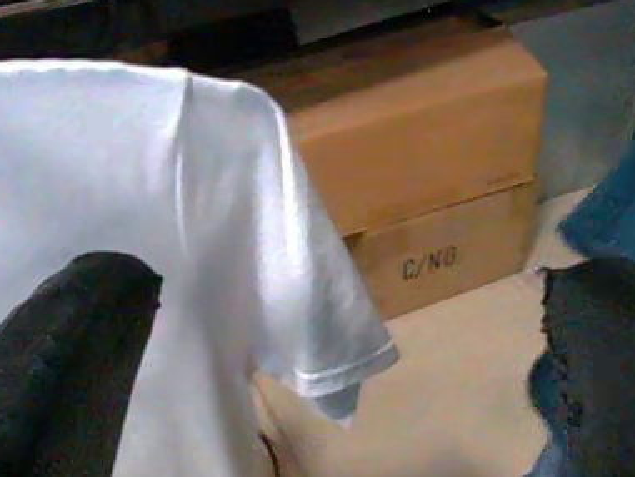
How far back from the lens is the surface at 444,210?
1.174m
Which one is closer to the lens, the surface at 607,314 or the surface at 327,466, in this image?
the surface at 607,314
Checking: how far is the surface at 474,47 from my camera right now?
1.125m
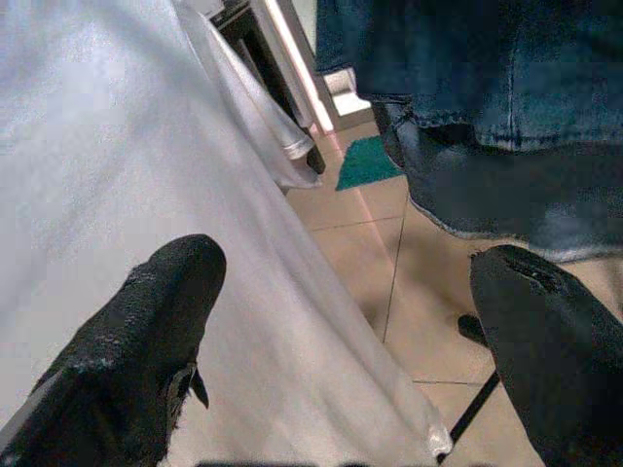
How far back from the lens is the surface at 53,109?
0.192m
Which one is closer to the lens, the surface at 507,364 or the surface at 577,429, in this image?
the surface at 577,429
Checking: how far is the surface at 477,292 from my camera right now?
0.099m
